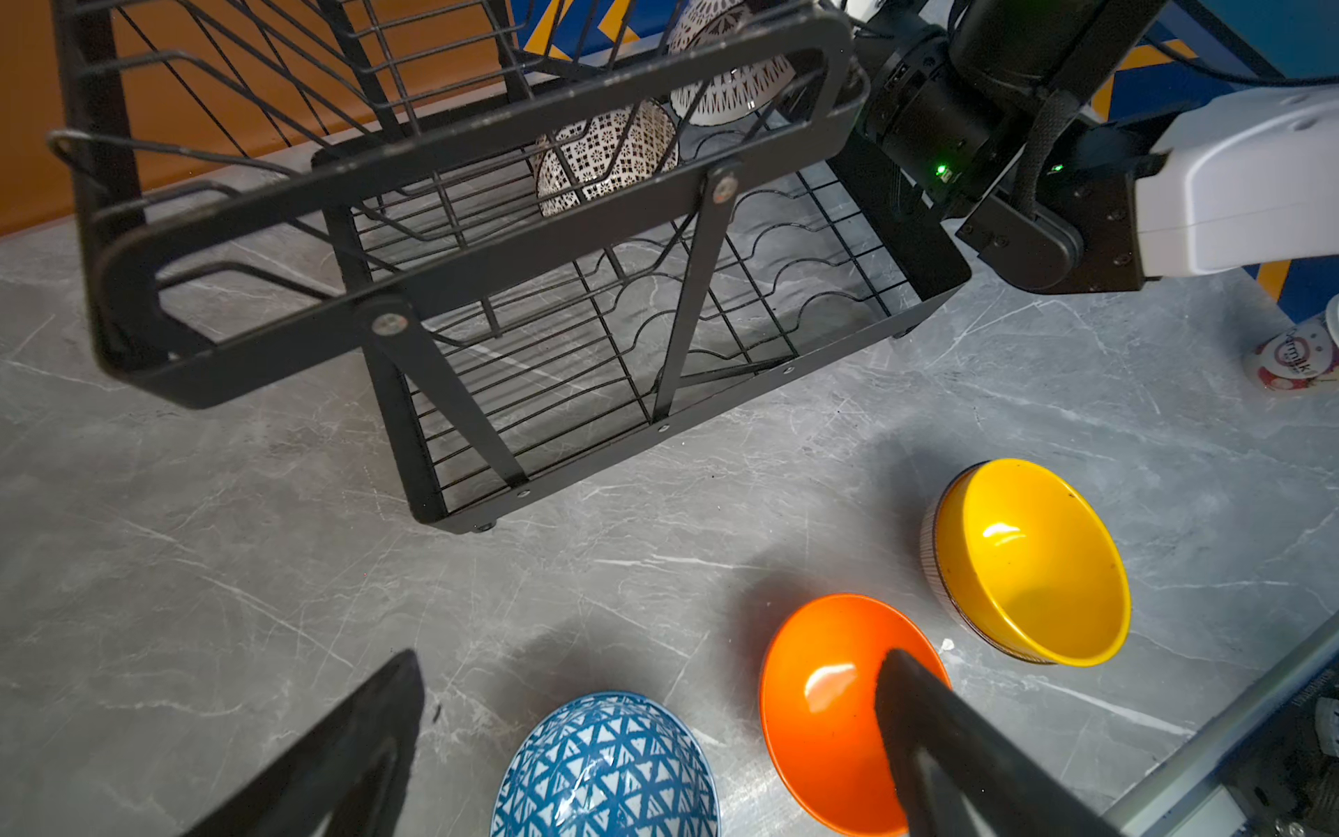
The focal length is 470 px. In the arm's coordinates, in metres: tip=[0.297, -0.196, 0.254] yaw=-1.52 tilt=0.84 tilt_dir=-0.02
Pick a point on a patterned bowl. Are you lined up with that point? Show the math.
Patterned bowl: pixel (611, 774)
Going straight down, the gripper lands at: (628, 626)
Offset right in the picture ≈ -0.009 m
Offset up in the picture ≈ -0.077 m
Picture right, in the arm's axes = (cos(yaw), sin(yaw)) = (cos(-1.52), sin(-1.52)) = (0.051, -0.999)
Picture up, in the arm's axes = (-sin(yaw), cos(yaw)) = (0.999, 0.051)
Move = offset right × picture right + offset up × picture up = -0.009 × (0.051, -0.999) + (-0.077) × (0.999, 0.051) = (-0.077, 0.005) m
Goal = tip + move = (0.297, -0.196) + (-0.077, 0.005) = (0.220, -0.191) m
Distance to move = √((-0.077)² + 0.005²) = 0.077 m
Lined up (within 0.02 m)? 0.077 ≥ 0.02, so no
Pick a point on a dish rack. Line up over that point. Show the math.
Dish rack: pixel (569, 335)
Going straight down, the gripper lands at: (628, 626)
Offset right in the picture ≈ -0.052 m
Offset up in the picture ≈ 0.204 m
Picture right, in the arm's axes = (cos(yaw), sin(yaw)) = (cos(-1.52), sin(-1.52)) = (0.051, -0.999)
Picture up, in the arm's axes = (-sin(yaw), cos(yaw)) = (0.999, 0.051)
Move = offset right × picture right + offset up × picture up = -0.052 × (0.051, -0.999) + 0.204 × (0.999, 0.051) = (0.201, 0.062) m
Goal = tip + move = (0.297, -0.196) + (0.201, 0.062) = (0.498, -0.134) m
Distance to move = √(0.201² + 0.062²) = 0.210 m
Lined up before the move (within 0.02 m)? 0.210 ≥ 0.02, so no
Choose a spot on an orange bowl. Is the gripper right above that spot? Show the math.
Orange bowl: pixel (830, 649)
Going straight down, the gripper lands at: (628, 626)
Offset right in the picture ≈ 0.128 m
Offset up in the picture ≈ -0.012 m
Picture right, in the arm's axes = (cos(yaw), sin(yaw)) = (cos(-1.52), sin(-1.52)) = (0.051, -0.999)
Picture up, in the arm's axes = (-sin(yaw), cos(yaw)) = (0.999, 0.051)
Move = offset right × picture right + offset up × picture up = 0.128 × (0.051, -0.999) + (-0.012) × (0.999, 0.051) = (-0.005, -0.128) m
Goal = tip + move = (0.297, -0.196) + (-0.005, -0.128) = (0.292, -0.324) m
Distance to move = √((-0.005)² + (-0.128)²) = 0.128 m
Lined up (within 0.02 m)? 0.128 ≥ 0.02, so no
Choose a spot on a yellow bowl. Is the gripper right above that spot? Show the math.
Yellow bowl: pixel (1029, 568)
Going straight down, the gripper lands at: (628, 626)
Offset right in the picture ≈ 0.267 m
Offset up in the picture ≈ 0.033 m
Picture right, in the arm's axes = (cos(yaw), sin(yaw)) = (cos(-1.52), sin(-1.52)) = (0.051, -0.999)
Picture up, in the arm's axes = (-sin(yaw), cos(yaw)) = (0.999, 0.051)
Move = offset right × picture right + offset up × picture up = 0.267 × (0.051, -0.999) + 0.033 × (0.999, 0.051) = (0.047, -0.265) m
Goal = tip + move = (0.297, -0.196) + (0.047, -0.265) = (0.344, -0.461) m
Distance to move = √(0.047² + (-0.265)²) = 0.269 m
Lined up (within 0.02 m)? 0.269 ≥ 0.02, so no
